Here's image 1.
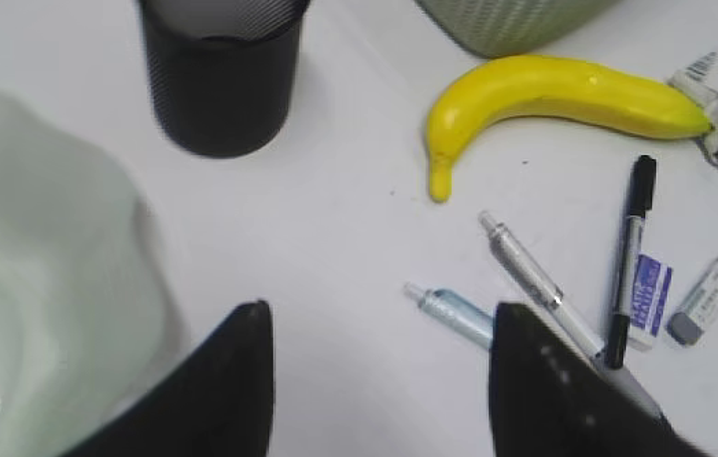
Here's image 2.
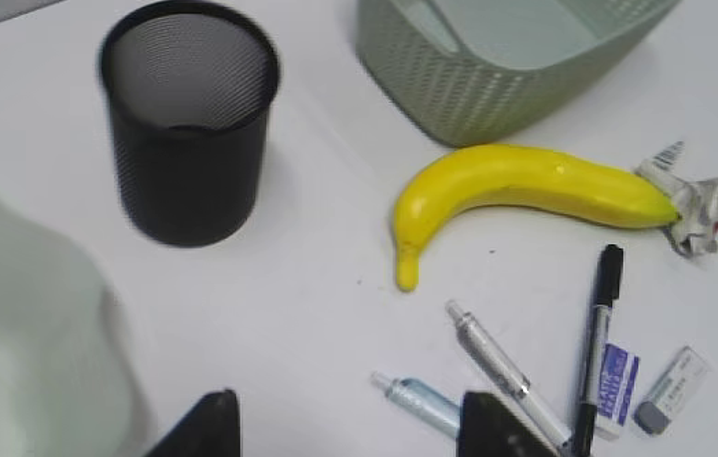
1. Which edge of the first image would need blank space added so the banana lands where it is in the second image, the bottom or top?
top
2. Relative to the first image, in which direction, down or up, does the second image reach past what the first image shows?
up
